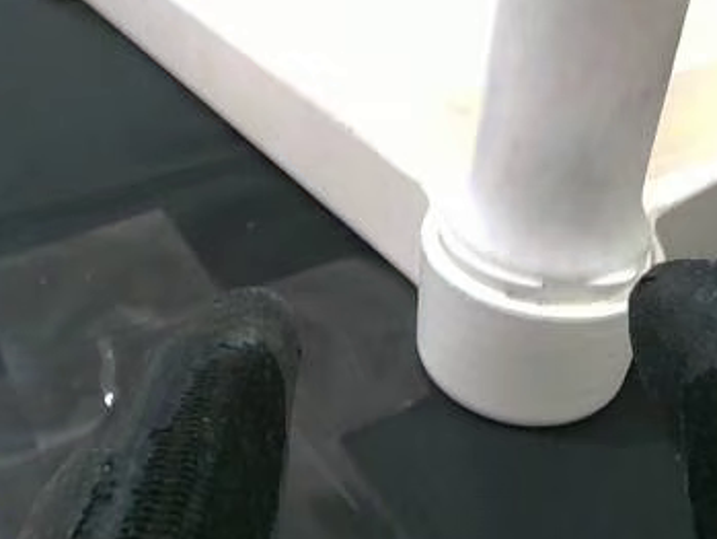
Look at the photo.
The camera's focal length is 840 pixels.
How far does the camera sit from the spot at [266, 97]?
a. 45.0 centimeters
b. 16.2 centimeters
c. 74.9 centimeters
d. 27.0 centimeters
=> d.
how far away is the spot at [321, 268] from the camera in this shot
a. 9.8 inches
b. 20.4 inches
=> a.
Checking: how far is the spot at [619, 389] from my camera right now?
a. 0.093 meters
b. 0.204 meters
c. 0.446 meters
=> b.
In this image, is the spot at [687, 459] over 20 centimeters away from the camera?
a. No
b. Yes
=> a.
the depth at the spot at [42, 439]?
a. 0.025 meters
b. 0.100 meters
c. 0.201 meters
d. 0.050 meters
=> c.
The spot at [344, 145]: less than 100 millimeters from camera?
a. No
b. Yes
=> a.
